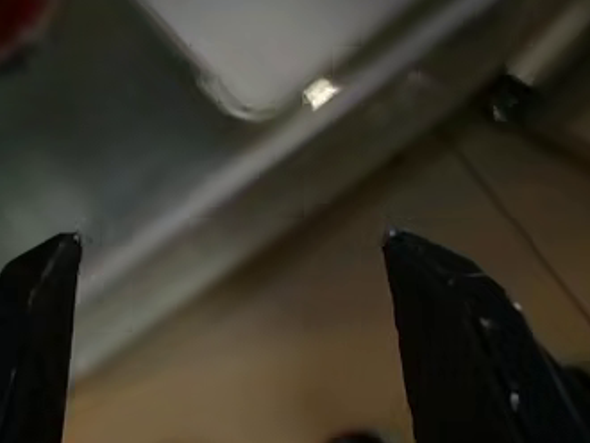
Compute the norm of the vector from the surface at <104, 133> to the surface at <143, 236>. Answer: roughly 7.9 centimetres
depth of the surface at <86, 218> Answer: Roughly 46.9 centimetres from the viewpoint.
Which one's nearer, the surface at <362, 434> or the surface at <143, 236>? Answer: The surface at <143, 236>, by the look of it.
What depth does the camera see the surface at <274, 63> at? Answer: The surface at <274, 63> sits about 41.9 centimetres away.
